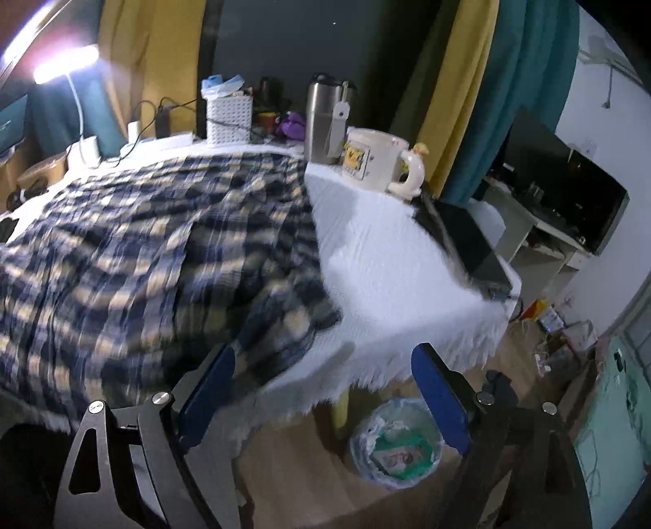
The scene depth at the spot at pixel (443, 331) is 21 centimetres.
Measured from the camera, the white table cover seen at (391, 265) is 24 centimetres away.
Going straight from the white table cover seen at (391, 265) to the waste bin seen at (397, 444) covers 52 centimetres.
The waste bin seen at (397, 444) appears at a camera distance of 51 centimetres.
Relative to the camera, the spot at pixel (525, 344) sits at a depth of 117 centimetres.
Along the camera's viewing axis, the spot at pixel (326, 99) is 33 centimetres out.
